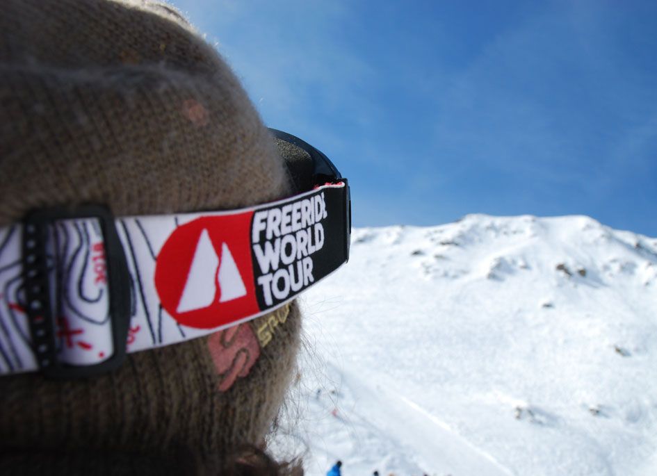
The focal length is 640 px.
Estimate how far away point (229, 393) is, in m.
0.232
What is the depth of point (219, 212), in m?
0.224
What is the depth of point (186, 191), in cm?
21.1
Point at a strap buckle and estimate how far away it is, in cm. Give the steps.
Location: (45, 292)
Edge pixels: (65, 208), (78, 377)
Span in the image = √((78 − 65)² + (377 − 208)²) = 169 px
Real span ≈ 4.9 cm
Depth = focal length × real span / span in the image = 640 × 4.9 / 169 = 18.6 cm
